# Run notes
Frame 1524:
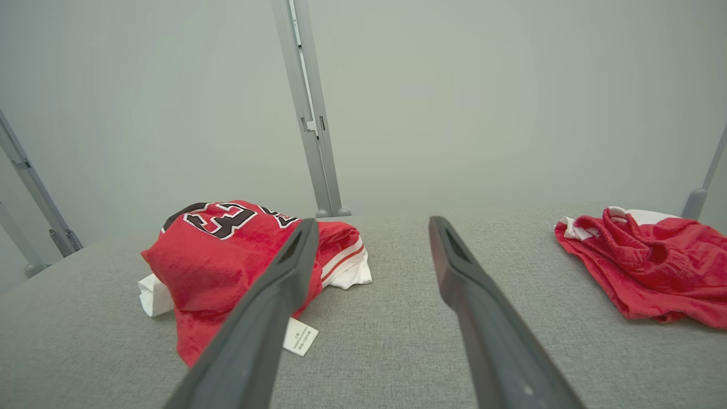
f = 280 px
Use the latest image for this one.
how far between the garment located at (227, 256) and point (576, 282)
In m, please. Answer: around 0.343 meters
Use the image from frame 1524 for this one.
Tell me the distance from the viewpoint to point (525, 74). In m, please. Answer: around 0.623 meters
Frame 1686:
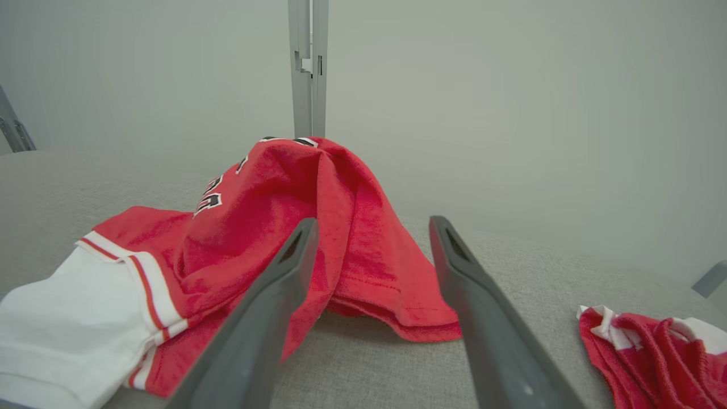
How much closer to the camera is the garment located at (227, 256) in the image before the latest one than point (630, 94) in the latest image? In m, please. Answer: 0.212 meters
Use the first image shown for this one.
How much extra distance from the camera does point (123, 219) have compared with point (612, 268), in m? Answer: around 0.671 meters
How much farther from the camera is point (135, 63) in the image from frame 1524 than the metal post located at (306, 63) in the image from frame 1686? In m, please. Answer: 0.149 meters
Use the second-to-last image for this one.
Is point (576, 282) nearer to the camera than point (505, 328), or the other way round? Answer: point (505, 328)
